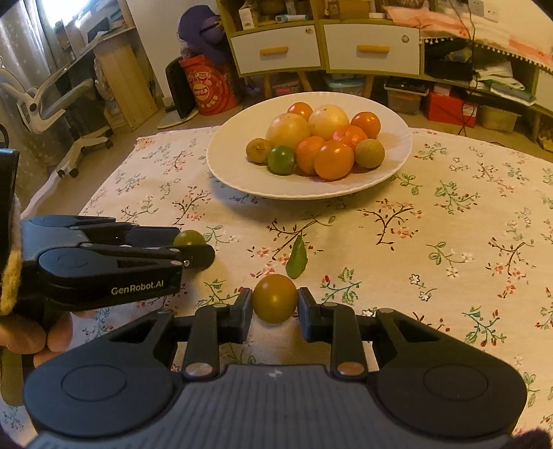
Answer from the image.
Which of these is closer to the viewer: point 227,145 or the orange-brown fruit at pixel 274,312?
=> the orange-brown fruit at pixel 274,312
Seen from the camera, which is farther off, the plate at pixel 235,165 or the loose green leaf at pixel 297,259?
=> the plate
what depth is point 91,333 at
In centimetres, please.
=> 19 cm
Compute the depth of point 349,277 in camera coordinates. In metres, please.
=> 0.17 m
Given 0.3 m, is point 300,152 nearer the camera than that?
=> yes
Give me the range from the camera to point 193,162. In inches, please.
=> 13 in
